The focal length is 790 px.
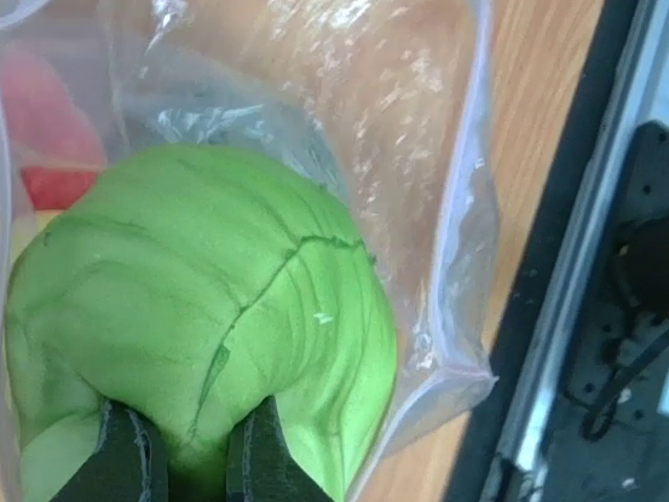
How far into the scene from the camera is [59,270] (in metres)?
0.121

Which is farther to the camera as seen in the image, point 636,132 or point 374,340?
point 636,132

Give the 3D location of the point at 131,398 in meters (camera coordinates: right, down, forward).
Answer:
(-0.030, 0.022, 0.111)

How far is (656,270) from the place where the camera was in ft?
1.650

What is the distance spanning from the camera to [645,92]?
1.901ft

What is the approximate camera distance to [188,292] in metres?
0.116

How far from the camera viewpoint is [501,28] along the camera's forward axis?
53.9 cm

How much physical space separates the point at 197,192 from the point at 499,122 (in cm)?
42.0

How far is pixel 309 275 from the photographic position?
130mm

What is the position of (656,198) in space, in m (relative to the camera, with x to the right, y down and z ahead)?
(0.206, -0.032, 0.556)

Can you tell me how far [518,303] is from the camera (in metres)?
0.507

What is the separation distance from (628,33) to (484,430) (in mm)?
301

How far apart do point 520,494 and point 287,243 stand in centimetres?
39.7

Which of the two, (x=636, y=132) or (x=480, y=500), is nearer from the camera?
(x=480, y=500)

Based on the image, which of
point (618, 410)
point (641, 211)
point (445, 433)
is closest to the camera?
point (445, 433)

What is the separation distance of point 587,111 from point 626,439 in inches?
8.46

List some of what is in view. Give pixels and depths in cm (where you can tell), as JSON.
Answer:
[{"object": "green cabbage", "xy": [205, 303], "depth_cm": 11.5}, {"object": "zip-top bag", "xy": [442, 230]}]

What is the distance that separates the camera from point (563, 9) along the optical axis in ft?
1.850
